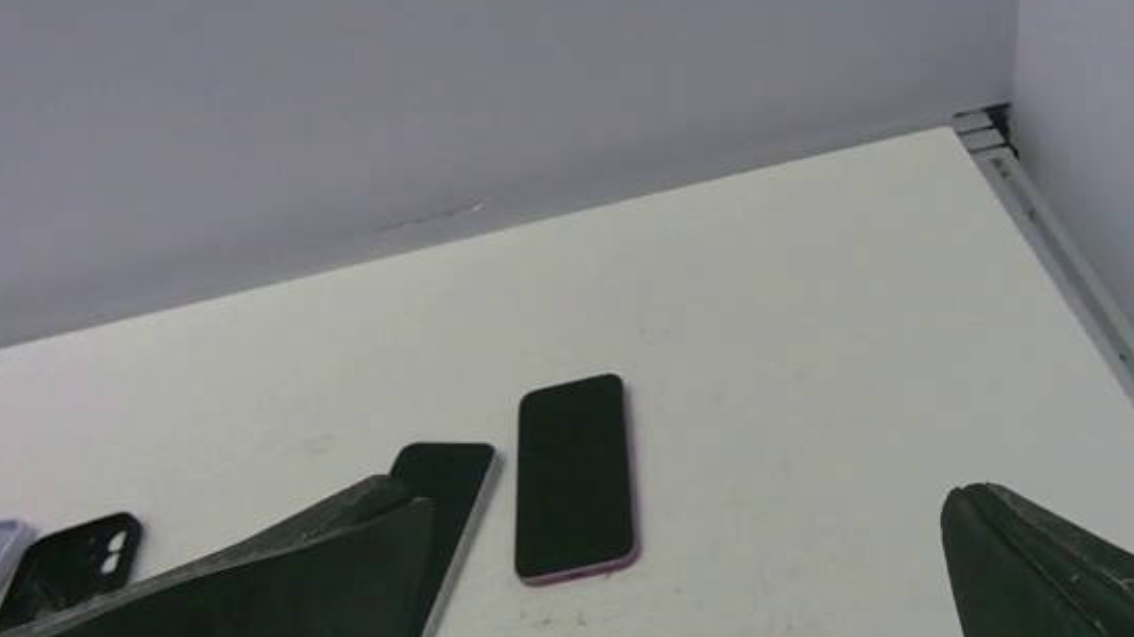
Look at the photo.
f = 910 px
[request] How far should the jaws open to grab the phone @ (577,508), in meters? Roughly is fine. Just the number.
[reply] 0.07
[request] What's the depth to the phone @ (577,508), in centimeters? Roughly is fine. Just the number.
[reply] 53
